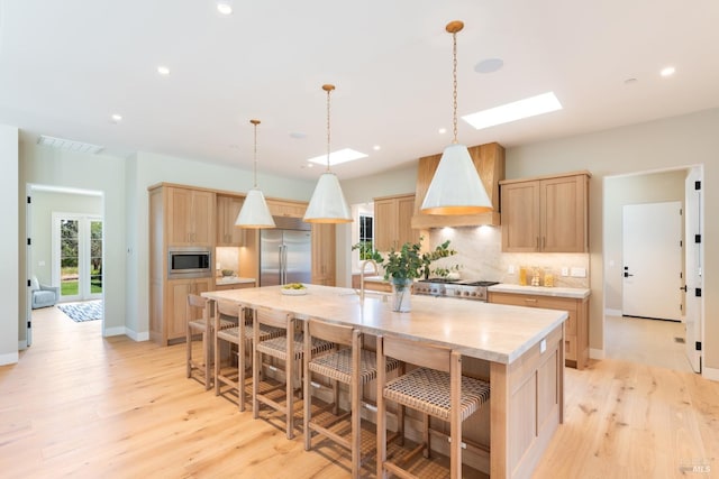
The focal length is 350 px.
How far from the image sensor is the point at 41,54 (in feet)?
8.42

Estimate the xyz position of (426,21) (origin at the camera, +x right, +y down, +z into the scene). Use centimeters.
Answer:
(42, -138, 220)

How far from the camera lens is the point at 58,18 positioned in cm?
218

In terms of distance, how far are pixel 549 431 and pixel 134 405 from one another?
133 inches

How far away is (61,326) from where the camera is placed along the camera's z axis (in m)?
5.95

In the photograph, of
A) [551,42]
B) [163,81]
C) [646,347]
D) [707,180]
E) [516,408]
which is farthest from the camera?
[646,347]

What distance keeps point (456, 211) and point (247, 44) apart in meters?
1.91

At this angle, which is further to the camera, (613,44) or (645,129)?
(645,129)

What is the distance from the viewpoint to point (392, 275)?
2.57m

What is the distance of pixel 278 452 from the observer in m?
2.38

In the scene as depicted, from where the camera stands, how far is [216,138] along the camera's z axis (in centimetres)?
455

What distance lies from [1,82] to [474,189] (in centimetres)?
404

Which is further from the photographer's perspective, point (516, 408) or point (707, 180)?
point (707, 180)

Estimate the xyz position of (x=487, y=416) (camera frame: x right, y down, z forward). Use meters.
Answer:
(0.78, 1.08, 2.11)

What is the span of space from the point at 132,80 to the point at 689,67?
4567mm

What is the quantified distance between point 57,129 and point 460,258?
5.58 meters

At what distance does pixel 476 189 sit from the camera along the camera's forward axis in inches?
82.7

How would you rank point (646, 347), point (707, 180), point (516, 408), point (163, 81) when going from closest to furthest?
point (516, 408)
point (163, 81)
point (707, 180)
point (646, 347)

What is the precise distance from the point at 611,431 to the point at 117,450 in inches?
141

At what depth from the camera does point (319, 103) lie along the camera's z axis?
136 inches

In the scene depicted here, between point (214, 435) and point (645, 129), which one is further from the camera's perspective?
point (645, 129)

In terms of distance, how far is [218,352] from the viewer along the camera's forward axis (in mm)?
3389

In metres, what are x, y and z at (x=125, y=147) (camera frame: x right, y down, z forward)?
(-3.34, -1.31, 4.95)
